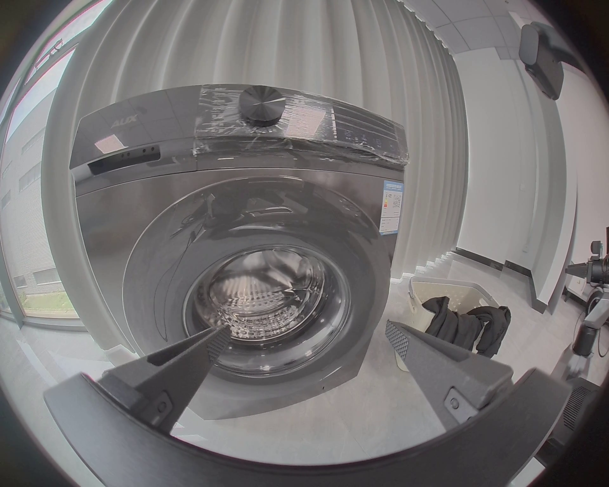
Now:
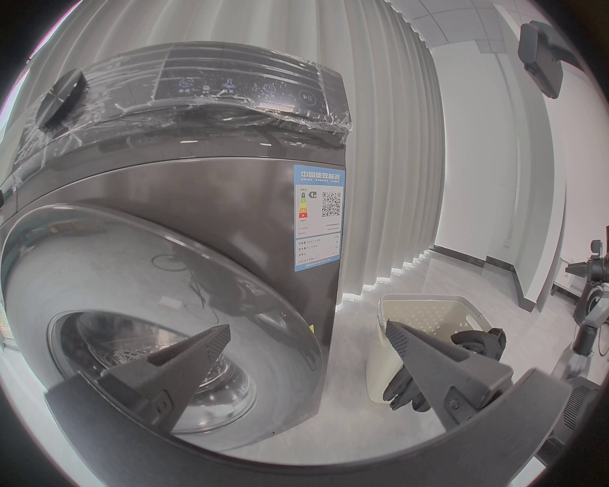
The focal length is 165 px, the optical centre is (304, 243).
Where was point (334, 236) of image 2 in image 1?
[396, 218]
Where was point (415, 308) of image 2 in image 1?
[438, 291]
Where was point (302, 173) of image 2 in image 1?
[387, 184]
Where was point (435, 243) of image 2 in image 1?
[457, 245]
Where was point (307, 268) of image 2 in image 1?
[383, 234]
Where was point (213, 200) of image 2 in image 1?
[354, 194]
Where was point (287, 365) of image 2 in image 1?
[371, 293]
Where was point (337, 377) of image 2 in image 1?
[371, 349]
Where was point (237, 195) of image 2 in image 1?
[363, 192]
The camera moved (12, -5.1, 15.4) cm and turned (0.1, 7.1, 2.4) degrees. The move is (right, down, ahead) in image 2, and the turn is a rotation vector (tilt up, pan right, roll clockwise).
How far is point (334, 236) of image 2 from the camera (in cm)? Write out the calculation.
Match in image 1: (396, 218)
Lens distortion: too large to triangulate
Estimated depth ~ 19.5 cm
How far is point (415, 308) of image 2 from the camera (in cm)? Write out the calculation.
Match in image 1: (438, 291)
Lens distortion: too large to triangulate
Estimated depth ~ 52.2 cm
